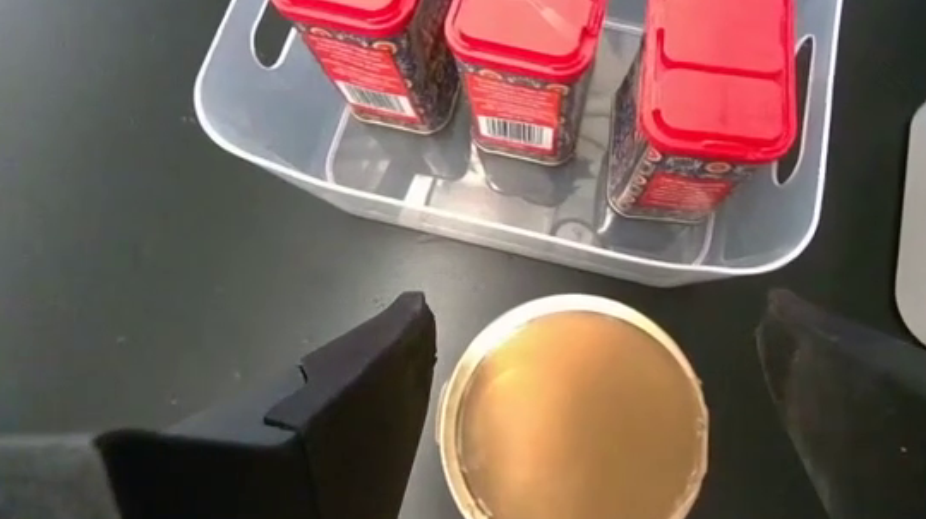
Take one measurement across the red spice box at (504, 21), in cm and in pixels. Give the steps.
Physical size ≈ 4.8 cm
Endpoints: (451, 9), (598, 43)
Size in pixels = sqrt((598 - 451)^2 + (43 - 9)^2) = 151 px
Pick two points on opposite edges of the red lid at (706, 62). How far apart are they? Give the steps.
Physical size ≈ 4.7 cm
Endpoints: (643, 57), (795, 70)
Size in pixels = sqrt((795 - 643)^2 + (70 - 57)^2) = 153 px
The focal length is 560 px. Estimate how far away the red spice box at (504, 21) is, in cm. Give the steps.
Depth = focal length * physical size / size in pixels = 560 * 4.8 / 151 = 17.8 cm
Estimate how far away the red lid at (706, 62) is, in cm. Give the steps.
Depth = focal length * physical size / size in pixels = 560 * 4.7 / 153 = 17.2 cm
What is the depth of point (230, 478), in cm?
4.7
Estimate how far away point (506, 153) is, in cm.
24.6
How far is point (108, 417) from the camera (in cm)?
22.2
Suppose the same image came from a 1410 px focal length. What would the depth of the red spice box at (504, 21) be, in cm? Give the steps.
Depth = focal length * physical size / size in pixels = 1410 * 4.8 / 151 = 44.8 cm
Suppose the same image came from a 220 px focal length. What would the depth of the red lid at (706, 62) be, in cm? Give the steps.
Depth = focal length * physical size / size in pixels = 220 * 4.7 / 153 = 6.8 cm
